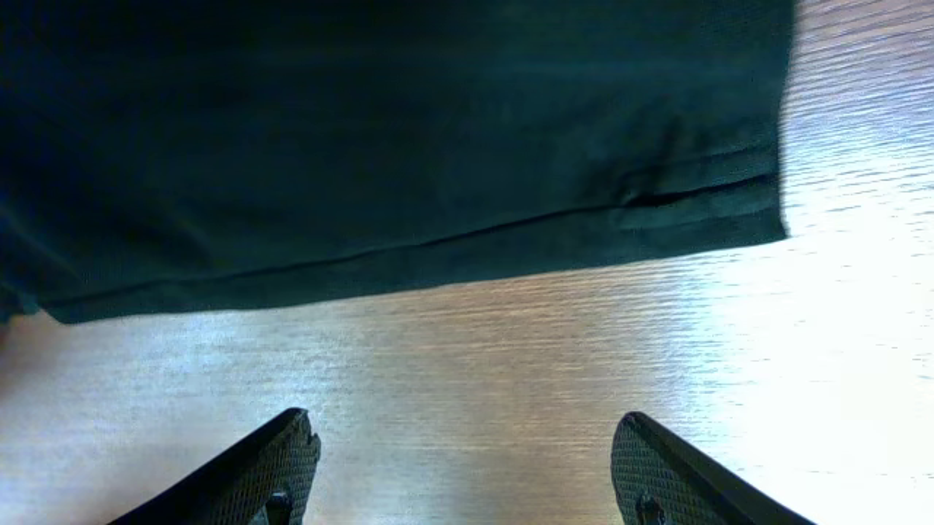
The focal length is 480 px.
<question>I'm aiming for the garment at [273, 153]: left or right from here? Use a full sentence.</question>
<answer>The lateral correction needed for the garment at [273, 153] is to the left.</answer>
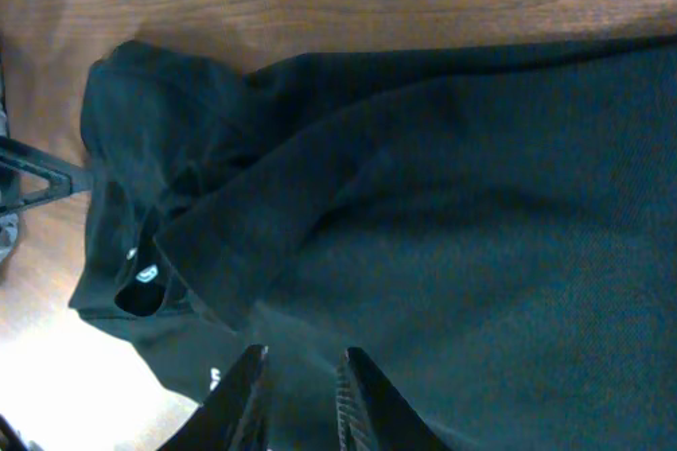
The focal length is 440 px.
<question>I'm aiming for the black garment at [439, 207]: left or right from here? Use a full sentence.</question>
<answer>The lateral correction needed for the black garment at [439, 207] is to the right.</answer>
